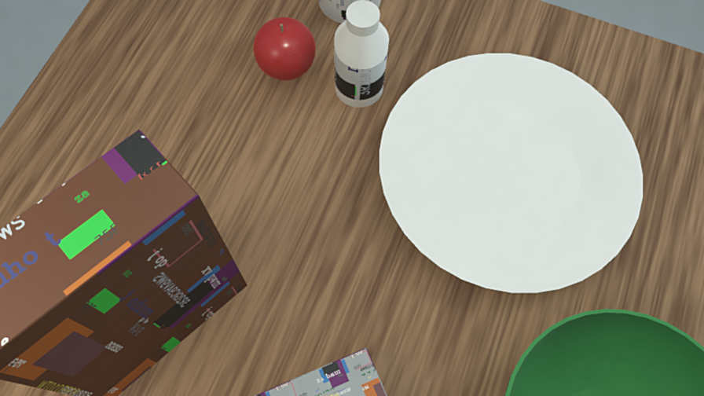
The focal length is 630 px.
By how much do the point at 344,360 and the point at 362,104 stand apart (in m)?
0.268

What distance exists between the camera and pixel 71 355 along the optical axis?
41.9 cm

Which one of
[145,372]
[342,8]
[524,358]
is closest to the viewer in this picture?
[524,358]

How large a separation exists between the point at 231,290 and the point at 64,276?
0.213 meters

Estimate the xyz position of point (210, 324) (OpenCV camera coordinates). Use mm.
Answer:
(-129, 116, 574)

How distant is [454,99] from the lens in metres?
0.657

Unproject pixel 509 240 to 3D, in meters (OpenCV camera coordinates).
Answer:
(0.151, 0.041, 0.605)

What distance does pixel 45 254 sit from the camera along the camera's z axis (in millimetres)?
366

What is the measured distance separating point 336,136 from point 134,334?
0.929 ft

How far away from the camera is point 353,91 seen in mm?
634

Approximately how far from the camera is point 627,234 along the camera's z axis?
1.939 feet

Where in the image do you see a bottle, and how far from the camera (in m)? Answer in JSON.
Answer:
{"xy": [361, 55], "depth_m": 0.581}

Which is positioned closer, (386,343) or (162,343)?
(162,343)

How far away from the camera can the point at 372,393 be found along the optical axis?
1.696ft

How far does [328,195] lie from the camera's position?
0.624 m

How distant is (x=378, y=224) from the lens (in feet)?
2.013

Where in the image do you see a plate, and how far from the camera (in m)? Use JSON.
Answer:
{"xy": [511, 173], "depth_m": 0.632}

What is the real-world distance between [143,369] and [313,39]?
0.355 m

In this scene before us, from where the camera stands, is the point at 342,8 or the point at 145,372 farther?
the point at 342,8
